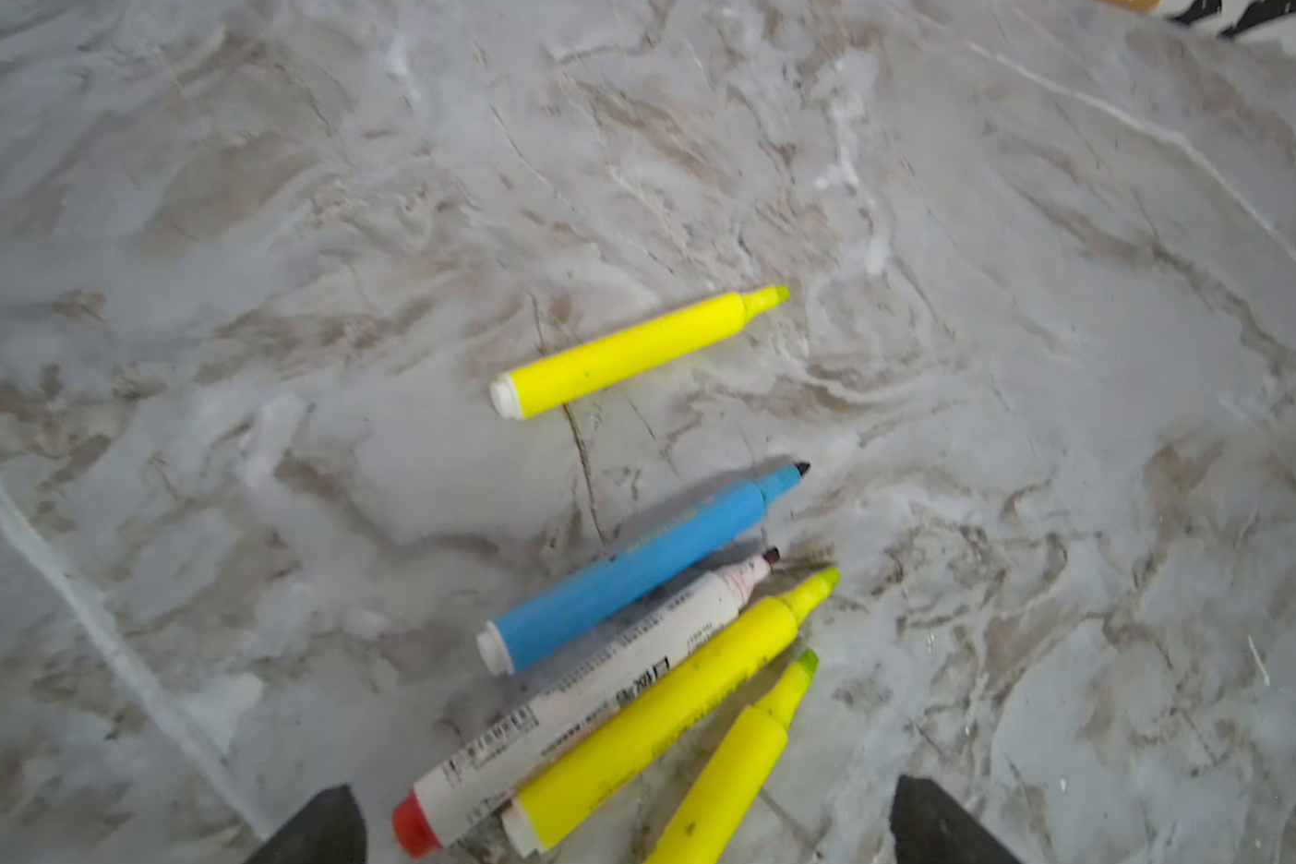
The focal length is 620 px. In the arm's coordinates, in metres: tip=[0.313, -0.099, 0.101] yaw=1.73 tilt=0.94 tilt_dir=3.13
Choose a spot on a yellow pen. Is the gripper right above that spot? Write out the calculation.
Yellow pen: at (565, 794)
Where the gripper would land: (559, 819)
Gap right in the image ≈ 0.002 m
Gap up in the image ≈ 0.005 m
Image right, in the arm's axes = (cos(yaw), sin(yaw)) = (cos(1.73), sin(1.73)) = (-0.159, 0.987)
Image up, in the arm's axes = (-sin(yaw), cos(yaw)) = (-0.987, -0.159)
Move = gap right × image right + gap up × image up = 0.002 × (-0.159, 0.987) + 0.005 × (-0.987, -0.159) = (-0.005, 0.001) m
Target = tip + move = (0.313, -0.099) + (-0.005, 0.001) = (0.308, -0.098) m
Length of the move = √((-0.005)² + 0.001²) = 0.005 m
Lined up (within 0.02 m)? 0.005 < 0.02, so yes
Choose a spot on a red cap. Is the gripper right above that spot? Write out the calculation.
Red cap: at (417, 840)
Where the gripper would land: (559, 819)
Gap right in the image ≈ -0.034 m
Gap up in the image ≈ -0.005 m
Image right, in the arm's axes = (cos(yaw), sin(yaw)) = (cos(1.73), sin(1.73)) = (-0.159, 0.987)
Image up, in the arm's axes = (-sin(yaw), cos(yaw)) = (-0.987, -0.159)
Move = gap right × image right + gap up × image up = -0.034 × (-0.159, 0.987) + (-0.005) × (-0.987, -0.159) = (0.010, -0.033) m
Target = tip + move = (0.313, -0.099) + (0.010, -0.033) = (0.323, -0.132) m
Length of the move = √(0.010² + (-0.033)²) = 0.034 m
Lined up (within 0.02 m)? 0.034 ≥ 0.02, so no
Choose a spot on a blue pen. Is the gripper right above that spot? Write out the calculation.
Blue pen: at (608, 586)
Where the gripper would land: (559, 819)
Gap right in the image ≈ 0.012 m
Gap up in the image ≈ 0.056 m
Image right, in the arm's axes = (cos(yaw), sin(yaw)) = (cos(1.73), sin(1.73)) = (-0.159, 0.987)
Image up, in the arm's axes = (-sin(yaw), cos(yaw)) = (-0.987, -0.159)
Move = gap right × image right + gap up × image up = 0.012 × (-0.159, 0.987) + 0.056 × (-0.987, -0.159) = (-0.057, 0.003) m
Target = tip + move = (0.313, -0.099) + (-0.057, 0.003) = (0.256, -0.096) m
Length of the move = √((-0.057)² + 0.003²) = 0.057 m
Lined up (within 0.02 m)? 0.057 ≥ 0.02, so no
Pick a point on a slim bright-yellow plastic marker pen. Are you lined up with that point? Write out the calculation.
Slim bright-yellow plastic marker pen: at (541, 386)
Where the gripper would land: (559, 819)
Gap right in the image ≈ -0.012 m
Gap up in the image ≈ 0.116 m
Image right, in the arm's axes = (cos(yaw), sin(yaw)) = (cos(1.73), sin(1.73)) = (-0.159, 0.987)
Image up, in the arm's axes = (-sin(yaw), cos(yaw)) = (-0.987, -0.159)
Move = gap right × image right + gap up × image up = -0.012 × (-0.159, 0.987) + 0.116 × (-0.987, -0.159) = (-0.113, -0.030) m
Target = tip + move = (0.313, -0.099) + (-0.113, -0.030) = (0.200, -0.129) m
Length of the move = √((-0.113)² + (-0.030)²) = 0.117 m
Lined up (within 0.02 m)? 0.117 ≥ 0.02, so no
